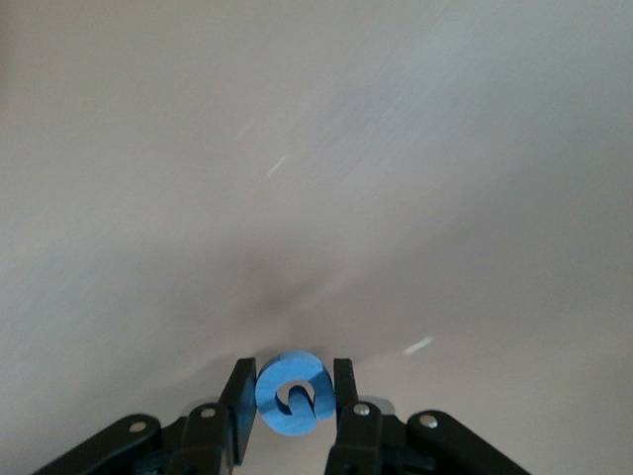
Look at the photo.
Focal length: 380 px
depth of the point at 453,57 ... 0.184 m
sensor-to-point at 615,163 distance ... 0.198 m
dist the point at 453,57 to the point at 250,210 ... 0.122 m
